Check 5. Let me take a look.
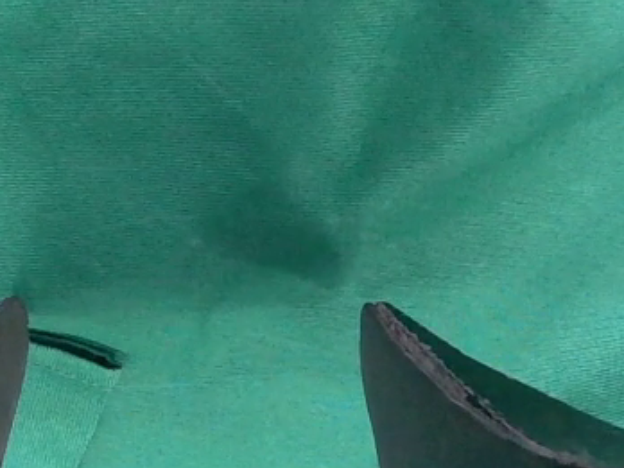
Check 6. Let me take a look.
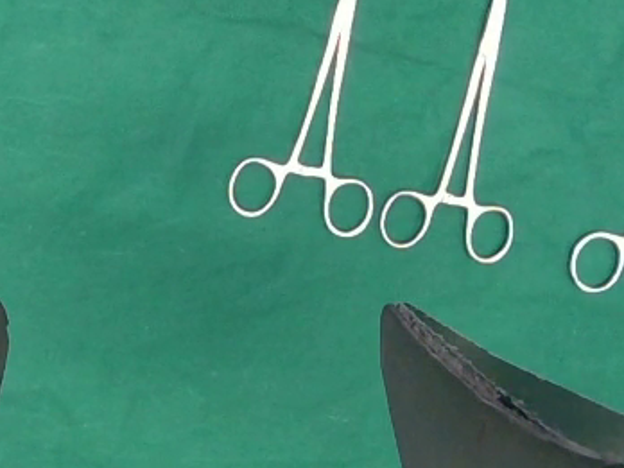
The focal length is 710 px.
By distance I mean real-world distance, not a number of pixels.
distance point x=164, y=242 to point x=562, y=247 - 0.197 m.
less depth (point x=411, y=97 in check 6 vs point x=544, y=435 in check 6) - Point x=544, y=435 in check 6.
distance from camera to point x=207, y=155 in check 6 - 0.330 m.
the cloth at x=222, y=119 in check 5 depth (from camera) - 0.133 m.
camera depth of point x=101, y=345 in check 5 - 0.164 m.
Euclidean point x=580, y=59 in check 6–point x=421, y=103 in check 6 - 0.078 m.
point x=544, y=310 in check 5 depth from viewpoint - 0.171 m.
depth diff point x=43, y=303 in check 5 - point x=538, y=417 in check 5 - 0.066 m.
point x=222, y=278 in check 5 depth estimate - 0.156 m.
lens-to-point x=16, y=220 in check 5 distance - 0.141 m.
